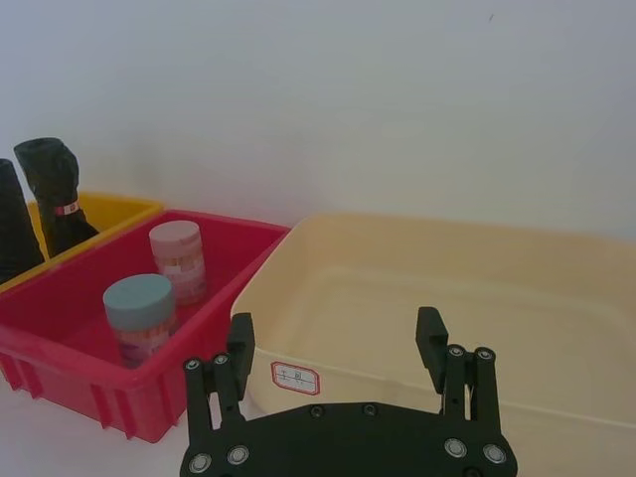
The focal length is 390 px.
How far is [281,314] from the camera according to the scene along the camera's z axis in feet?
1.256

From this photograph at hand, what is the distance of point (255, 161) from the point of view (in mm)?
471

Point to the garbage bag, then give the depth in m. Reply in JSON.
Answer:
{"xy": [51, 185], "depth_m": 0.409}

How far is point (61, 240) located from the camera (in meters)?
0.438

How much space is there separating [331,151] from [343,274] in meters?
0.145

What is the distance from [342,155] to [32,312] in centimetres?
33.1

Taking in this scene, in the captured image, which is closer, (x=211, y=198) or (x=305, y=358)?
(x=305, y=358)

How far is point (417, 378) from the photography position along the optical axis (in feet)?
1.107

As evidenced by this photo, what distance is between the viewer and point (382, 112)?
40.3 cm

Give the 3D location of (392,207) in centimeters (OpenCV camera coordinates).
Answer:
(8.2, -3.5, 44.3)

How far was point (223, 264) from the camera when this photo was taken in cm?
47.3

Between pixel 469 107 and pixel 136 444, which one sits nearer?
pixel 136 444

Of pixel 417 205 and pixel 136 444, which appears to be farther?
pixel 417 205

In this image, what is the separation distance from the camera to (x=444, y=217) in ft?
1.394

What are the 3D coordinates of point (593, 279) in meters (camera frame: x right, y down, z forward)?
(0.276, 0.042, 0.390)

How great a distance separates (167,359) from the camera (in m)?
0.253

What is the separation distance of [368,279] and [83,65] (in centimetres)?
43.6

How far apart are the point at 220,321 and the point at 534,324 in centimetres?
28.6
